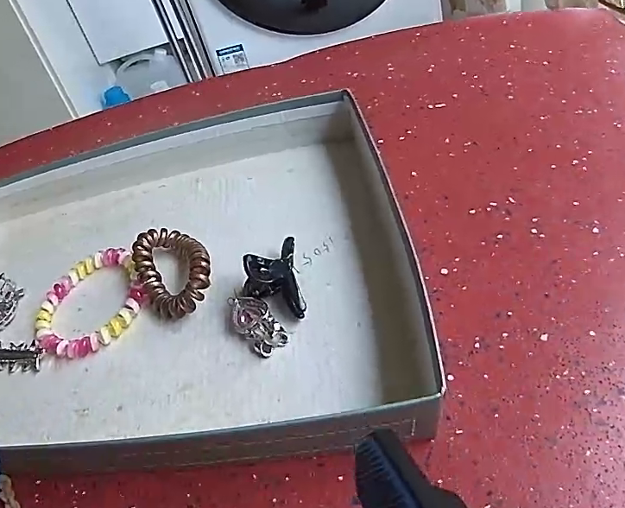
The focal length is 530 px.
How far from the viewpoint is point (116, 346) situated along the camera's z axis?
251 mm

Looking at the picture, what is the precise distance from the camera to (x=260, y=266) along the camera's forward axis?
25.0 centimetres

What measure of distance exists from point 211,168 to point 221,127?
3.0 centimetres

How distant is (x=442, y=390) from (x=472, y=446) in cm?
4.1

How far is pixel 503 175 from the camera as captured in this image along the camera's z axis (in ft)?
0.984

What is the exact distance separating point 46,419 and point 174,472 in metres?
0.076

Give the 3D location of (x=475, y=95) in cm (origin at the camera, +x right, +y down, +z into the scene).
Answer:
(12.1, -11.2, 36.0)

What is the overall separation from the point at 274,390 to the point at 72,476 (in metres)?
0.101

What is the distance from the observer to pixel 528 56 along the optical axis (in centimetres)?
38.8

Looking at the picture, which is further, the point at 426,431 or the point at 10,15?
the point at 10,15

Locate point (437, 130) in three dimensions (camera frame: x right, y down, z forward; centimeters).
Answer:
(8.4, -8.0, 33.8)

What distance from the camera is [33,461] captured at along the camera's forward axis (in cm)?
19.2

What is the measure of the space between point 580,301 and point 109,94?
114.5 cm

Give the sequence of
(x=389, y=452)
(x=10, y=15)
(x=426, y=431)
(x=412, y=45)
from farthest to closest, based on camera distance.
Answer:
(x=10, y=15), (x=412, y=45), (x=426, y=431), (x=389, y=452)

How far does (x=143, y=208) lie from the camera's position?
0.326m

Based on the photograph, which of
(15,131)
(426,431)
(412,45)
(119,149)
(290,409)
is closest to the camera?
(426,431)

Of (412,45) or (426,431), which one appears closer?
(426,431)

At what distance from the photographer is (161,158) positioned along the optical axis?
1.103 feet

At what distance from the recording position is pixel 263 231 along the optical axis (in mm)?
293

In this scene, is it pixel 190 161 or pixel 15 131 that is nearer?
pixel 190 161

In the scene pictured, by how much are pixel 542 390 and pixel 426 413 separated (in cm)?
6.4

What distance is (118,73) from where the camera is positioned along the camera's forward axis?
1.228 metres

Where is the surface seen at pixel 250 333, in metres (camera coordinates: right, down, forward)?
(-0.028, 0.036, 0.240)
